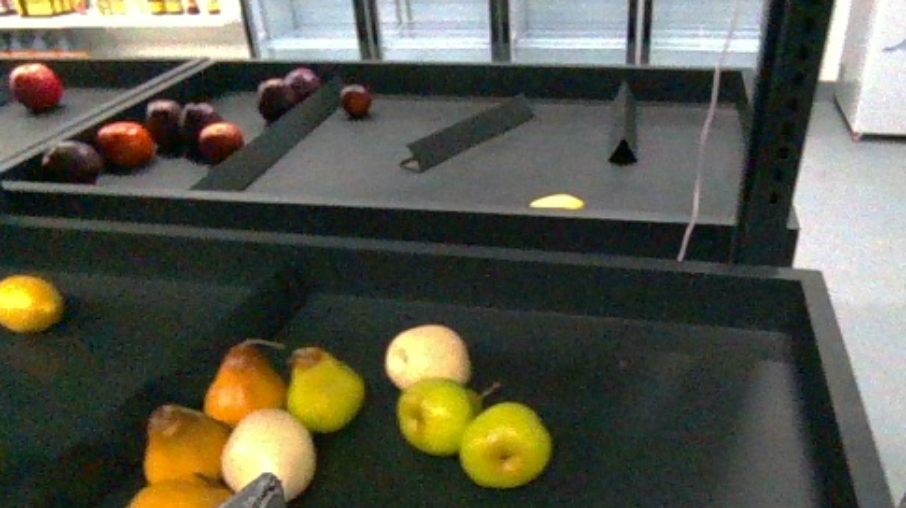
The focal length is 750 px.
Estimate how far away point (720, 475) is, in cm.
66.7
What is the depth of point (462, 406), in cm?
66.3
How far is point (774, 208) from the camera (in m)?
0.817
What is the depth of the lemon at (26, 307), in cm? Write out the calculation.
Real size ≈ 7.2 cm
Edge pixels: (26, 273), (26, 333)
Size in the image = 333 - 273 = 60 px
Depth = focal length × real size / size in the image = 750 × 7.2 / 60 = 90.0 cm
